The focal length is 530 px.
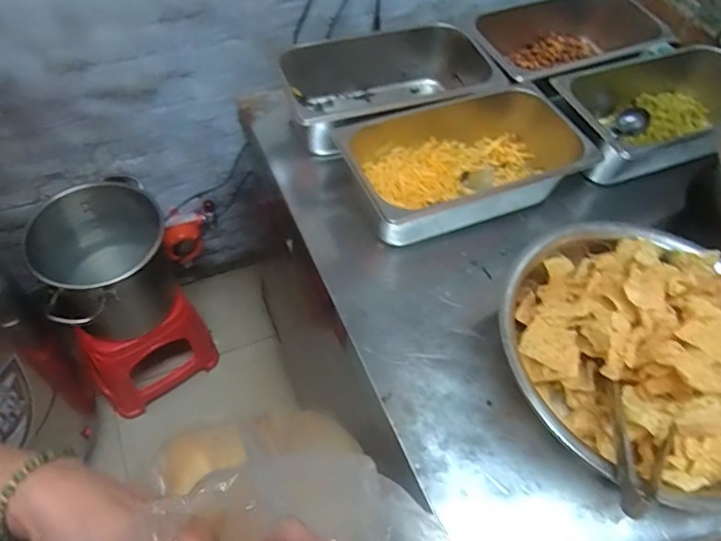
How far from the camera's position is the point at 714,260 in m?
0.623

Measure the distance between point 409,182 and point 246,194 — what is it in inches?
25.64

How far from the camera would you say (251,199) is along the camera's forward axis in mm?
1323

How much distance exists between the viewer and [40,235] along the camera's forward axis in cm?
105.8

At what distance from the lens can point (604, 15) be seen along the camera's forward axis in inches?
38.57

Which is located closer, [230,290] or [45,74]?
[45,74]

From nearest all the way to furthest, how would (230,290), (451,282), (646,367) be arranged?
1. (646,367)
2. (451,282)
3. (230,290)

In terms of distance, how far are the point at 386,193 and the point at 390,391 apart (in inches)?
11.29

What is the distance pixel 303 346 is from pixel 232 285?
1.247 ft

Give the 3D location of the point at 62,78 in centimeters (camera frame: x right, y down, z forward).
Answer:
(-53.9, -34.8, 91.0)

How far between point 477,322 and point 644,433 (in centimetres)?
20.3

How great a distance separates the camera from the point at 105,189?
1.069 meters

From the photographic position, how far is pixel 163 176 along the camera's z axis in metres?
1.158

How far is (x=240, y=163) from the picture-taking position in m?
1.221

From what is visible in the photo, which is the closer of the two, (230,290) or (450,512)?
(450,512)

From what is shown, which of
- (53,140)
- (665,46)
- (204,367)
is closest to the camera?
(665,46)

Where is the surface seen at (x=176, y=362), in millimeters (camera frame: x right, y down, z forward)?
(-506, 254, 1408)

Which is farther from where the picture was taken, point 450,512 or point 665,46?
point 665,46

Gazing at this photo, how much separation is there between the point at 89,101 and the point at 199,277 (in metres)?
0.628

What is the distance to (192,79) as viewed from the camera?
1.008 metres

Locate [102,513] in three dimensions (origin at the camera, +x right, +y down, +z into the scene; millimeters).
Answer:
(-131, 123, 257)

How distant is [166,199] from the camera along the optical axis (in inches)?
47.37

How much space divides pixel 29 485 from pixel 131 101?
0.895m
